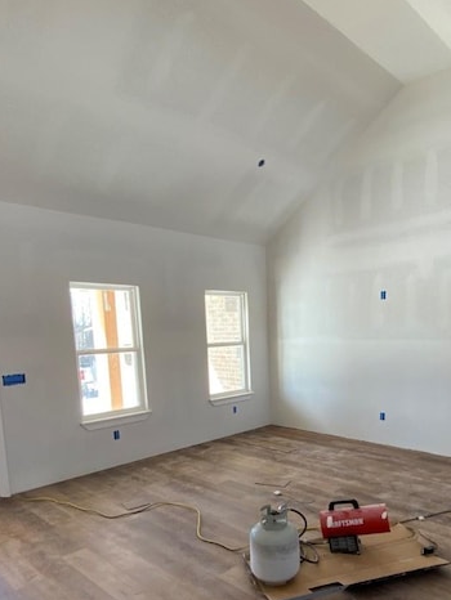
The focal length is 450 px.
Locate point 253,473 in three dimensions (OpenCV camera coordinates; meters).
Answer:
(0.31, 1.97, 4.80)

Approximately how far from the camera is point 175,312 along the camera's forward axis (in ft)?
20.0

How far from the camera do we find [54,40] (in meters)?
3.71

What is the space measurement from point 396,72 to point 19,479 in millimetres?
5862

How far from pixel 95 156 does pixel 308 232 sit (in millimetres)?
3080

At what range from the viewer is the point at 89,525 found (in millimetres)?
3657

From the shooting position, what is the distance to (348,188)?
616 cm

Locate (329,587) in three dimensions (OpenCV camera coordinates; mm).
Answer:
(623, 1742, 2393)

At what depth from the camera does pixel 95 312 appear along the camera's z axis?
5667mm

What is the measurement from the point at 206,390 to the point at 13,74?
158 inches

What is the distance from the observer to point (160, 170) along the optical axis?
525 cm

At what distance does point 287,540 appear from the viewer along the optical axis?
8.00 ft

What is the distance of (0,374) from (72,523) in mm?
1684

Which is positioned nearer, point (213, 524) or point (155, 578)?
point (155, 578)

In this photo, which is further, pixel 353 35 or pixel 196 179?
pixel 196 179

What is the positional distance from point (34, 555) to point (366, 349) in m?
4.38

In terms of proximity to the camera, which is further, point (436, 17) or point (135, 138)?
point (135, 138)

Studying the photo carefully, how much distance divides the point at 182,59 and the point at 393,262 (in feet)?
10.3

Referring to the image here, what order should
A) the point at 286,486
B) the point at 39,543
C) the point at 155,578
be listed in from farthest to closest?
the point at 286,486 → the point at 39,543 → the point at 155,578

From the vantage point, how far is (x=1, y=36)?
3.58m

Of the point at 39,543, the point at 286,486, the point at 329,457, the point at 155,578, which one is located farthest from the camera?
the point at 329,457

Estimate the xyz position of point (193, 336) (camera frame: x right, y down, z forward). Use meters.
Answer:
(-0.40, 0.56, 6.27)

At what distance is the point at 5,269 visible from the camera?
4781 millimetres
